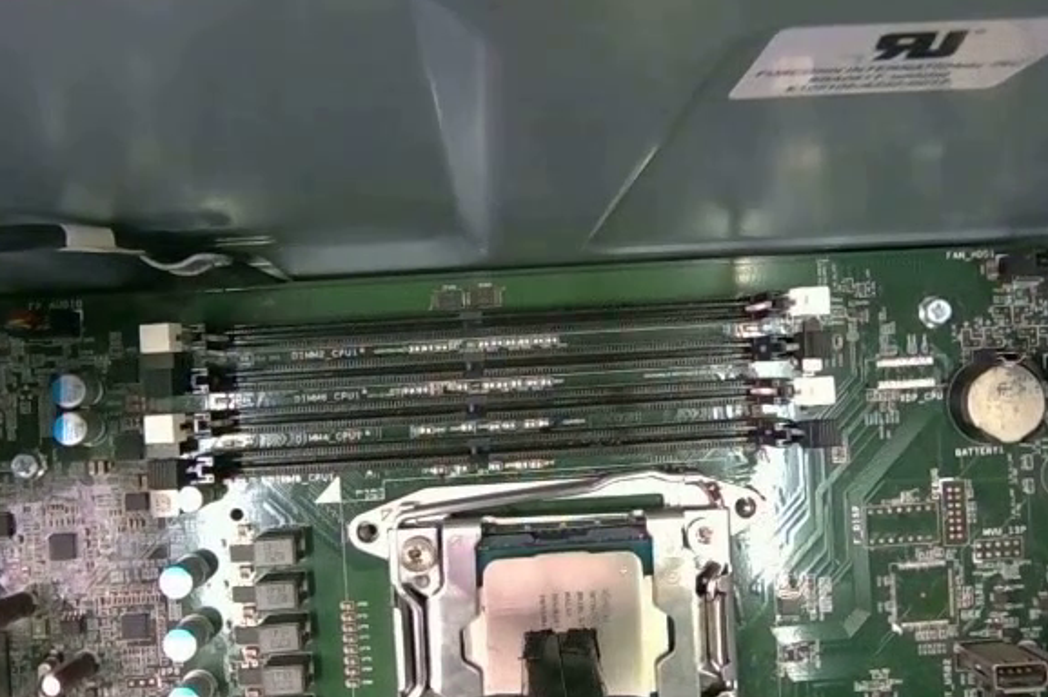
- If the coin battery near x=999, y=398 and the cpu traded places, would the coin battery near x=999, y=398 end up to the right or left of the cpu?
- left
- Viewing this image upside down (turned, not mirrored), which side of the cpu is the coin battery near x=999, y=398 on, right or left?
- left
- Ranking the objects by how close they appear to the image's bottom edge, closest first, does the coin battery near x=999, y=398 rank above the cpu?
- no
